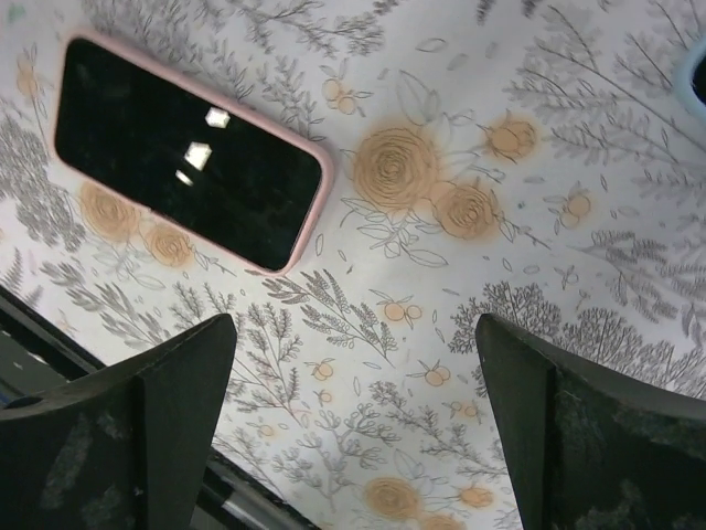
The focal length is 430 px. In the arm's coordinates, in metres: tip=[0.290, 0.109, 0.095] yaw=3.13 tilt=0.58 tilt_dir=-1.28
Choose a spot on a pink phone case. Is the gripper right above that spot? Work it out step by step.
Pink phone case: pixel (111, 44)
Spot straight below the gripper: (385, 255)
Offset right in the picture ~ -0.136 m
Offset up in the picture ~ 0.106 m
Picture right, in the arm's axes = (cos(yaw), sin(yaw)) = (cos(3.13), sin(3.13)) = (-1.000, 0.012)
Picture up, in the arm's axes = (-sin(yaw), cos(yaw)) = (-0.012, -1.000)
Move = offset right * picture right + offset up * picture up = -0.136 * (-1.000, 0.012) + 0.106 * (-0.012, -1.000) = (0.135, -0.108) m
Target = tip + move = (0.290, 0.109) + (0.135, -0.108) = (0.425, 0.001) m
Distance to move = sqrt(0.135**2 + (-0.108)**2) = 0.173 m
Lined up (within 0.02 m)? 0.173 >= 0.02, so no
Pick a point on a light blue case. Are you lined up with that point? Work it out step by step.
Light blue case: pixel (685, 93)
Spot straight below the gripper: (385, 255)
Offset right in the picture ~ 0.122 m
Offset up in the picture ~ 0.078 m
Picture right, in the arm's axes = (cos(yaw), sin(yaw)) = (cos(3.13), sin(3.13)) = (-1.000, 0.012)
Picture up, in the arm's axes = (-sin(yaw), cos(yaw)) = (-0.012, -1.000)
Move = offset right * picture right + offset up * picture up = 0.122 * (-1.000, 0.012) + 0.078 * (-0.012, -1.000) = (-0.123, -0.077) m
Target = tip + move = (0.290, 0.109) + (-0.123, -0.077) = (0.167, 0.032) m
Distance to move = sqrt((-0.123)**2 + (-0.077)**2) = 0.145 m
Lined up (within 0.02 m)? 0.145 >= 0.02, so no
